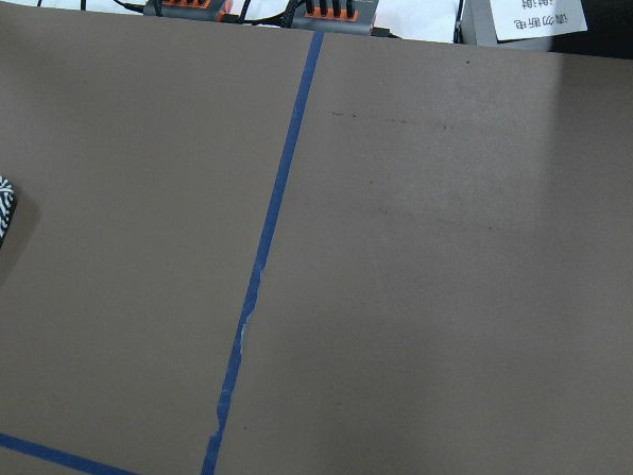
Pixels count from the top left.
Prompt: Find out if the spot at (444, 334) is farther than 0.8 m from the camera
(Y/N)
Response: N.

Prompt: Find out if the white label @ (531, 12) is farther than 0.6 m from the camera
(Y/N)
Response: N.

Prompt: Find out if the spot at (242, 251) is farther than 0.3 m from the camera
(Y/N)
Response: Y.

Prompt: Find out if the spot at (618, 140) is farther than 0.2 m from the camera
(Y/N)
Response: Y.

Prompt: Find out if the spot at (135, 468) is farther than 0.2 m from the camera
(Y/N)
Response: Y.

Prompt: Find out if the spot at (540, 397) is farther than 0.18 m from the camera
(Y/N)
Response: Y.

